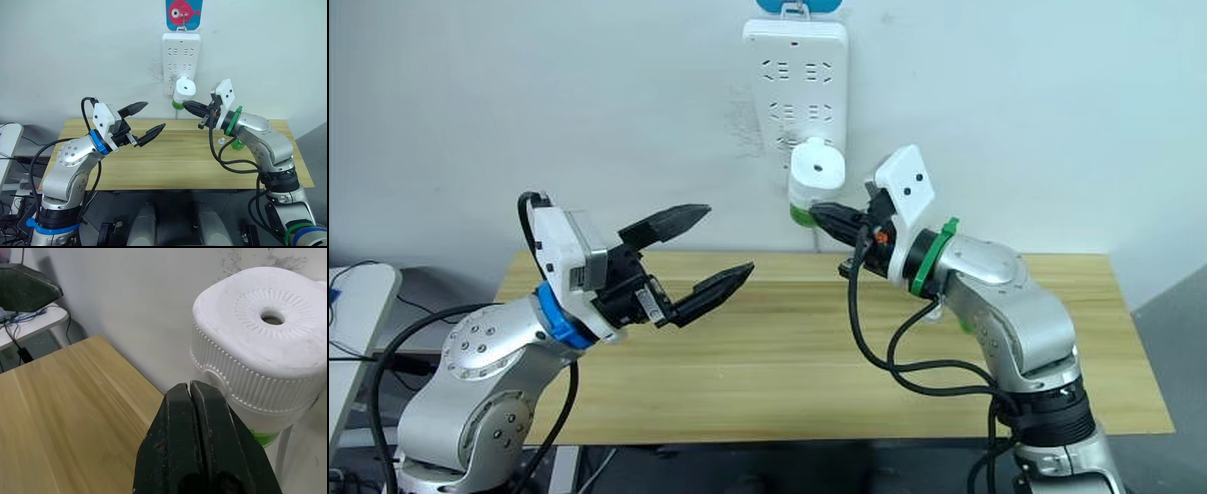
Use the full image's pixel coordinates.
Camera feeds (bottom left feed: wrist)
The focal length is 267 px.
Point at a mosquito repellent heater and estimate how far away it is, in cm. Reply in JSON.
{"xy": [276, 336], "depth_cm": 9.2}
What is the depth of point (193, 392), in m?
0.08
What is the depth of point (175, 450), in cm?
6.1
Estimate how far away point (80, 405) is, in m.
0.45
